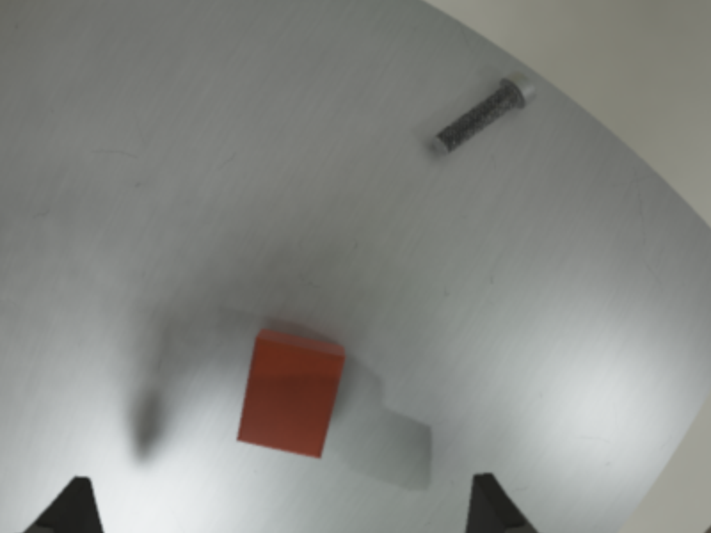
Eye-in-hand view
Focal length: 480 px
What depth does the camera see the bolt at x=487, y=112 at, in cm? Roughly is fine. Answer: About 11 centimeters
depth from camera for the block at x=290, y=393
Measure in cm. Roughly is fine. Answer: About 11 centimeters
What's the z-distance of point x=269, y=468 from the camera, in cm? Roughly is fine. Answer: About 12 centimeters
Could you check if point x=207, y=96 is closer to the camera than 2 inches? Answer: No
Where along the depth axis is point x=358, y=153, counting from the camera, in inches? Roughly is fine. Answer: About 5 inches
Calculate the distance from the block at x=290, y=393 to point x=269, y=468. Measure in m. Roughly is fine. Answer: About 0.03 meters
